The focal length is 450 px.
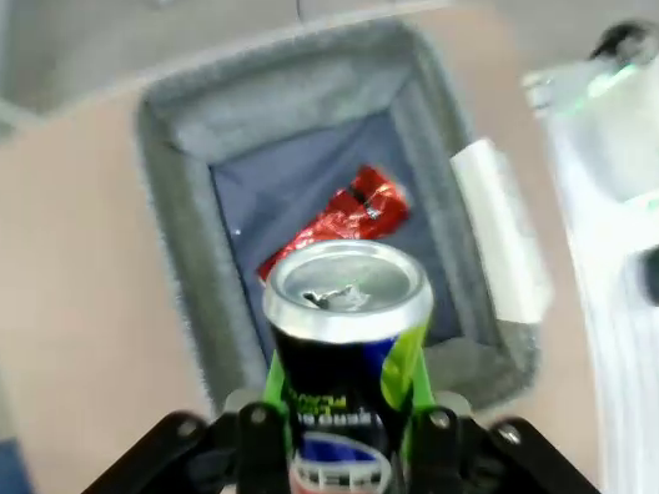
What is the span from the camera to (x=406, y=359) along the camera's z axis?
11.8 cm

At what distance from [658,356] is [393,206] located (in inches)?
16.39

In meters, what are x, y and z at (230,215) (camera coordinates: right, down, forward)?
(-0.078, -0.026, 0.350)

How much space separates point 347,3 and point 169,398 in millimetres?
1150

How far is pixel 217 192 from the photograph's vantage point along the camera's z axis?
352 mm

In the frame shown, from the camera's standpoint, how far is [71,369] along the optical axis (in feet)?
1.089

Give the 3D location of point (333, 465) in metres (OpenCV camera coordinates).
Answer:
(0.001, 0.063, 0.119)

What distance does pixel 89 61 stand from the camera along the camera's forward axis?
1182 millimetres

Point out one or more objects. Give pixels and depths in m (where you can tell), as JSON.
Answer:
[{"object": "basket", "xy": [186, 187]}, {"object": "red can", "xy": [335, 223]}, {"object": "black can", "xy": [348, 363], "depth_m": 0.112}]

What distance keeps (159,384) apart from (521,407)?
0.290m

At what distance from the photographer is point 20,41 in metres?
1.245

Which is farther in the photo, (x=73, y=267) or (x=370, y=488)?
(x=73, y=267)

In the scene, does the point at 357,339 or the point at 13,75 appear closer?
the point at 357,339

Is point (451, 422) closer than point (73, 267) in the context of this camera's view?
Yes

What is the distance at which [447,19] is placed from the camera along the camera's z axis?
0.373 meters

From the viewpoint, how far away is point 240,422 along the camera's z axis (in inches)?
4.20

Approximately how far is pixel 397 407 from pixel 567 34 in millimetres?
1287

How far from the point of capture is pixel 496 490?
0.100m
